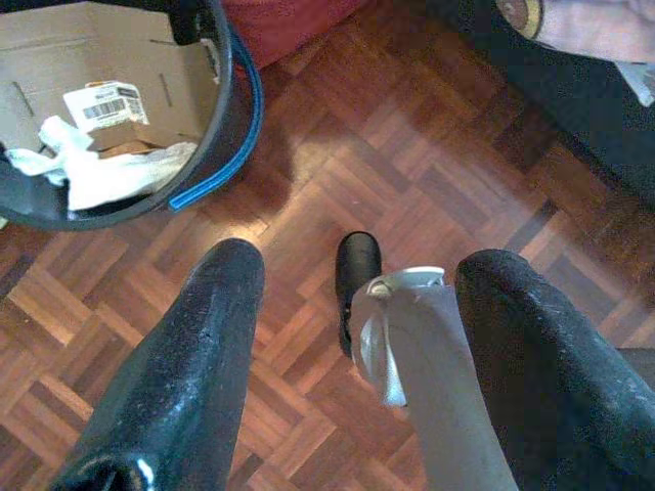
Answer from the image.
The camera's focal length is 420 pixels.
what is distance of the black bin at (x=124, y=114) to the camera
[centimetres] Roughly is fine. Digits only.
53
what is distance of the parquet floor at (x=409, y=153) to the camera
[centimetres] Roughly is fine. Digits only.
64
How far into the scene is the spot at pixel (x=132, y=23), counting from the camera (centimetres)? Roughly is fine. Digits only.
43
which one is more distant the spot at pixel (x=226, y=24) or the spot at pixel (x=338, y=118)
spot at pixel (x=338, y=118)
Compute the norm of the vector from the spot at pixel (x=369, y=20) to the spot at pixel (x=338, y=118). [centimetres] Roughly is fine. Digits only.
16
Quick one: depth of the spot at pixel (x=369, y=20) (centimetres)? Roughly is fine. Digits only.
63
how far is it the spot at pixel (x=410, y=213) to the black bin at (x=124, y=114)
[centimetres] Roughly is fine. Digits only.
42
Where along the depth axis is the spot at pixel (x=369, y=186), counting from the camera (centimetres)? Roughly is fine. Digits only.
64
